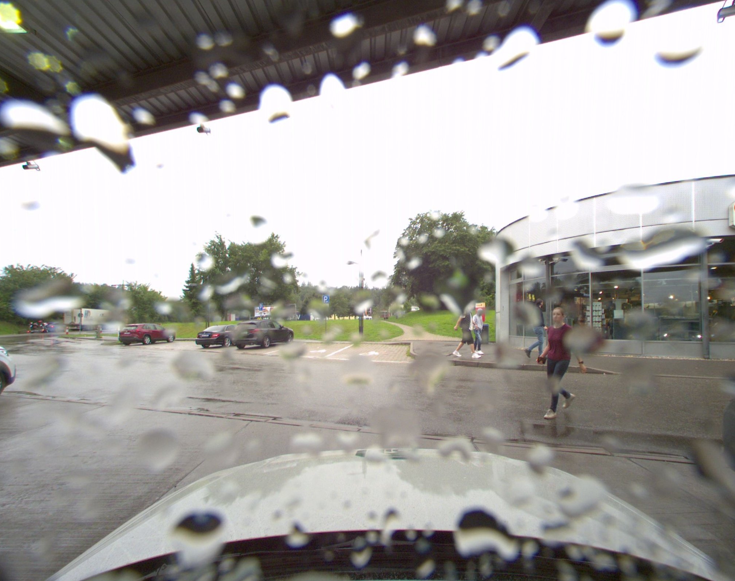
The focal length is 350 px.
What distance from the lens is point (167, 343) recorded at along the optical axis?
2954 centimetres

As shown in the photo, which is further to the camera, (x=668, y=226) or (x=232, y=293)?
(x=232, y=293)

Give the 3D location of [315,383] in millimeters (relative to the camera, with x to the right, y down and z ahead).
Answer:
(-1228, 2188, 8293)

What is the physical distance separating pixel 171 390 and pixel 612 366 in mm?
11193

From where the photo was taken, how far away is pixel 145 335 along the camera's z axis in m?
27.9

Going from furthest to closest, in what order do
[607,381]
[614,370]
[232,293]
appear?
[232,293]
[614,370]
[607,381]

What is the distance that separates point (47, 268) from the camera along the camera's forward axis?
61.7m

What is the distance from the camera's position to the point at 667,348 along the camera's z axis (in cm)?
1088

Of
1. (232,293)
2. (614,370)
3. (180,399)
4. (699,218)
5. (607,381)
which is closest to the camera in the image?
(180,399)

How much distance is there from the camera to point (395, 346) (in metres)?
18.0

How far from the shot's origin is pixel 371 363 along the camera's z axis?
12.1 m

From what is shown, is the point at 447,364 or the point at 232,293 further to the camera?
the point at 232,293

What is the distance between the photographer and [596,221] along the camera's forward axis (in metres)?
12.1

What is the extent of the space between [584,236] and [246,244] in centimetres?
5642

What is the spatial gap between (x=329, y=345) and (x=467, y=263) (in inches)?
1165

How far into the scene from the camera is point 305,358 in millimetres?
14109

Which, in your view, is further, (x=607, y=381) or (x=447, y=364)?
(x=447, y=364)

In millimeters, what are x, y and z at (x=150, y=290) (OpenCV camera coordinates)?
(-44236, 156, 74267)

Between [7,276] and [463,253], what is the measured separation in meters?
71.5

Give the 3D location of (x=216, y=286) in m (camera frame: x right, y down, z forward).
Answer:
(-21.74, -0.43, 52.32)

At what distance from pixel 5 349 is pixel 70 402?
6.67 feet

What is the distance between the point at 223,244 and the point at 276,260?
9644 mm

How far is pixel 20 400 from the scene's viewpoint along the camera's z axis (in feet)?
23.0
